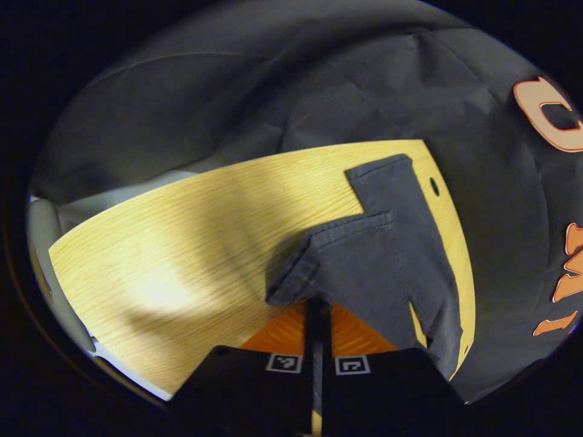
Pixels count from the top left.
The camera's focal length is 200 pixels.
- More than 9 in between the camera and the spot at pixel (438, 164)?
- yep
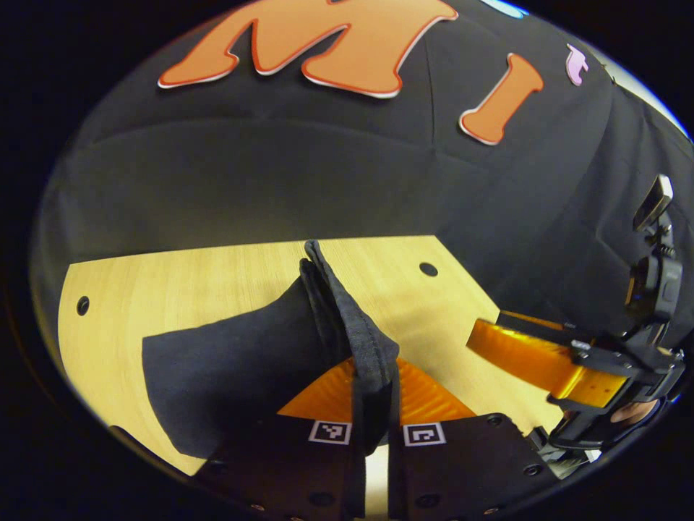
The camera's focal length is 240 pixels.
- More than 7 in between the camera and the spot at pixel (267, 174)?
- yep
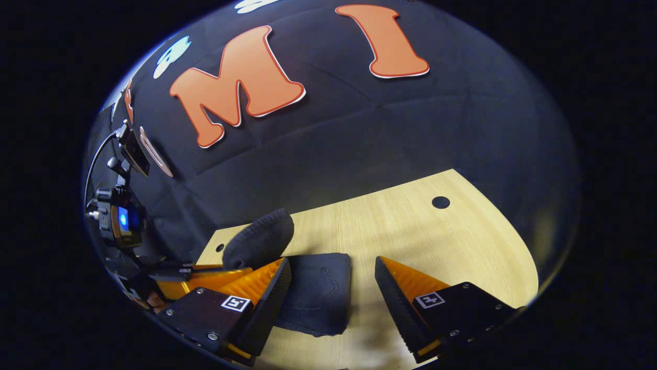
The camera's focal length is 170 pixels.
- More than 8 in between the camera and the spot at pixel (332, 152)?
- yep
